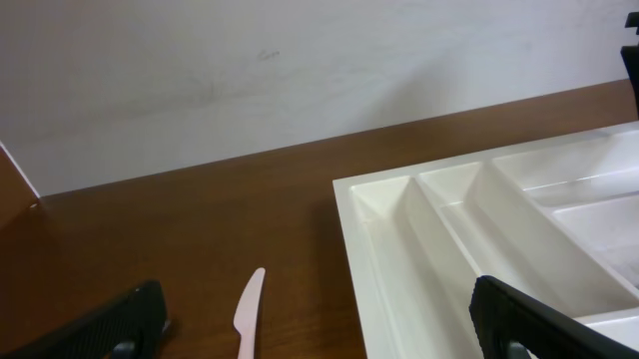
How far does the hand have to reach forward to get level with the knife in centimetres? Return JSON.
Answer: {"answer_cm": 14.0}
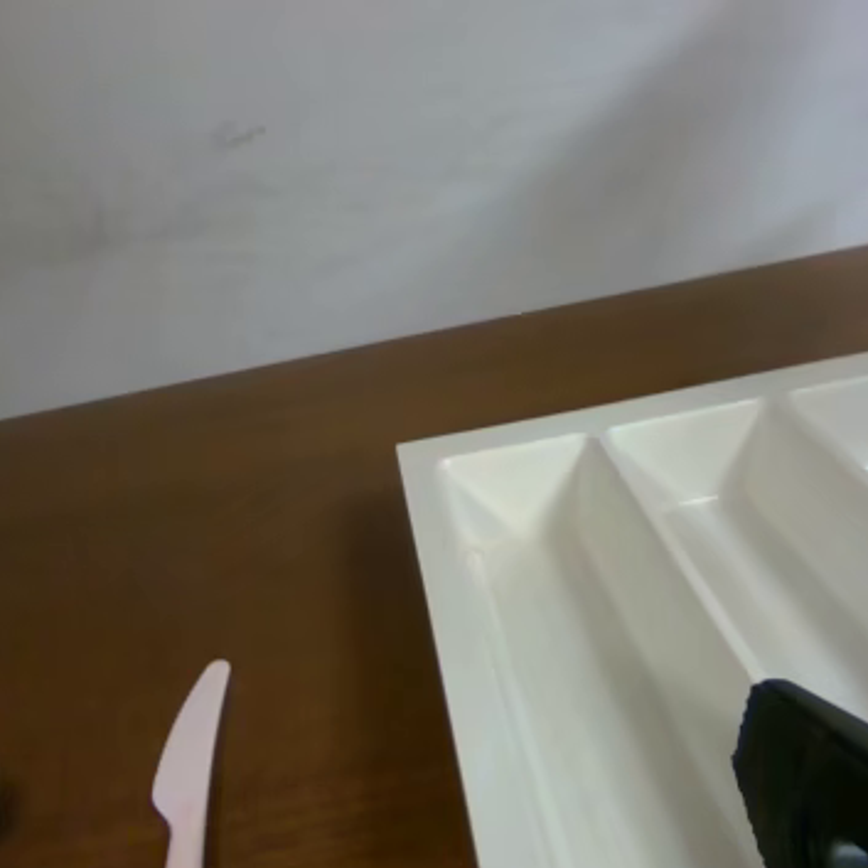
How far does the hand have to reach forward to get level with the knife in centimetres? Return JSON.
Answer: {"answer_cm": 14.0}
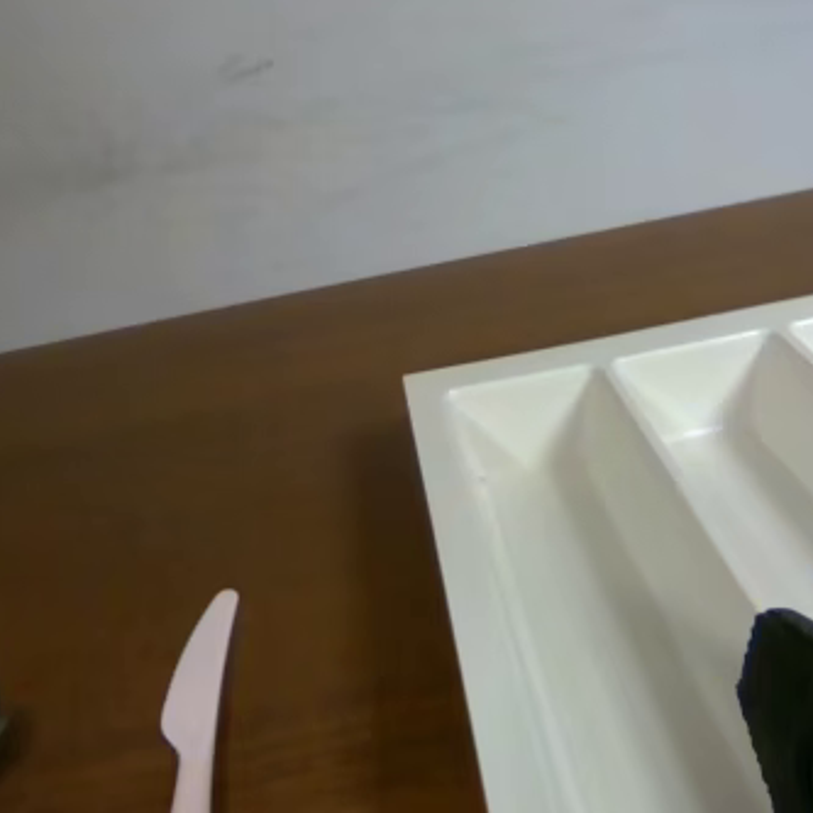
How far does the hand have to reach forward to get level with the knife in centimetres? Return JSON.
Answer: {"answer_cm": 14.0}
